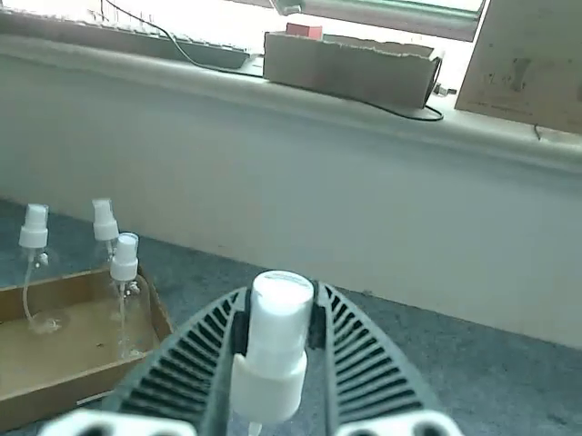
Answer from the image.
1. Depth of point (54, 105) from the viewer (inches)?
Close to 22.2 in.
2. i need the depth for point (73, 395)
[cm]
About 35.6 cm from the camera.
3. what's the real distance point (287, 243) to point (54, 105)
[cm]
37.2 cm
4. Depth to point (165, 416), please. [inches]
Maybe 3.0 in.
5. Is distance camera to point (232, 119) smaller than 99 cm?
Yes
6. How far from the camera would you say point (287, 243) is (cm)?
56.9 cm, roughly.
